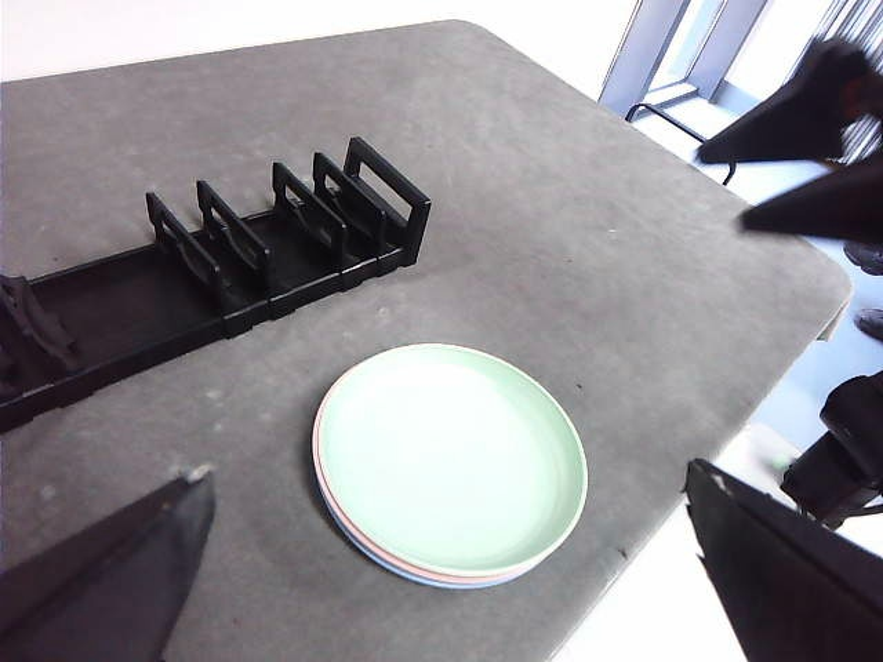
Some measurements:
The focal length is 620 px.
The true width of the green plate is 21 cm.
